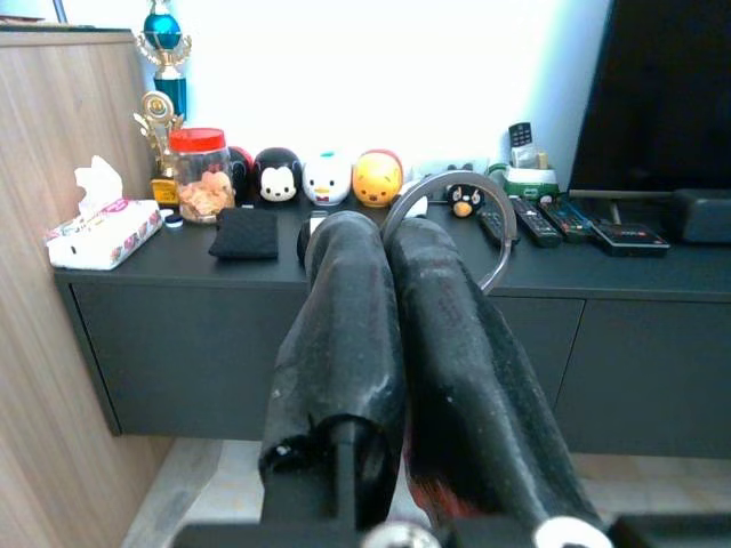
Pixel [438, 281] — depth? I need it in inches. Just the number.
2.7
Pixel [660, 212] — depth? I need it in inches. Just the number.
34.4
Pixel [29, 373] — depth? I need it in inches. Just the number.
25.6
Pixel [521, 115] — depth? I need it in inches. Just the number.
37.6
